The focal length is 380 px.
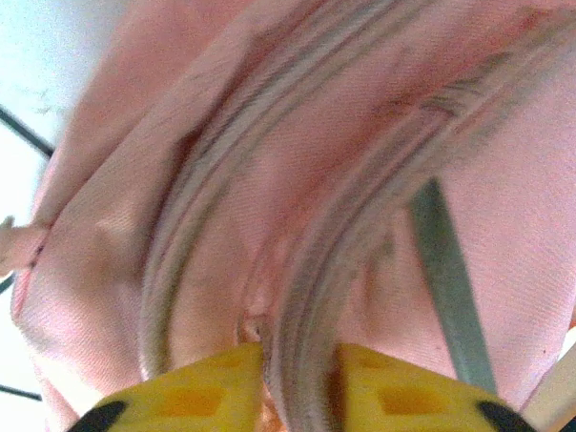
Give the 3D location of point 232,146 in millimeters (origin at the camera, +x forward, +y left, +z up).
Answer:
(95, 14, 17)

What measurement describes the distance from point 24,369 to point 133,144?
138 millimetres

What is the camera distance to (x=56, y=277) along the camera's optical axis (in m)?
0.115

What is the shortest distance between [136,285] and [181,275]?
29 mm

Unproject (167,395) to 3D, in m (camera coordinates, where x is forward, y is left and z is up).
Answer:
(0.064, 0.021, -0.031)

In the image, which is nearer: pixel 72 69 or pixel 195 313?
pixel 195 313

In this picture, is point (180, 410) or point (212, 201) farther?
point (212, 201)

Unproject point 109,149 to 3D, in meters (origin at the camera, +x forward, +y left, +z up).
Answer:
(0.117, 0.055, 0.021)

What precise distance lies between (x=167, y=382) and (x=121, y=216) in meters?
0.061

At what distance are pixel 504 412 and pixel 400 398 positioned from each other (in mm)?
18

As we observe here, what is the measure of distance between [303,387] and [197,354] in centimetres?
3.7

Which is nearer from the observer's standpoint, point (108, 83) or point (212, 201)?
point (212, 201)

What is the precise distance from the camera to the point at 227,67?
0.105m

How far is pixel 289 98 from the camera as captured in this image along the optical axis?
93 mm

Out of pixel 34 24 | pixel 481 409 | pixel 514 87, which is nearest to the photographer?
pixel 481 409

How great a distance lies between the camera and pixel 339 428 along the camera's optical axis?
76 mm

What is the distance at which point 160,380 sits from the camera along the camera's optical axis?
6.8 centimetres

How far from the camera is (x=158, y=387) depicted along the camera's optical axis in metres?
0.066

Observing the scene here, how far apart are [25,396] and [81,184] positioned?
13.4cm

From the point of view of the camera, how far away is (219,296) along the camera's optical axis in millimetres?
102

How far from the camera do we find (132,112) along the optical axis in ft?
0.385

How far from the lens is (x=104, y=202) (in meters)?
0.113

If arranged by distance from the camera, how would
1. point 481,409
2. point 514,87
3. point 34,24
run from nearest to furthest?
1. point 481,409
2. point 514,87
3. point 34,24
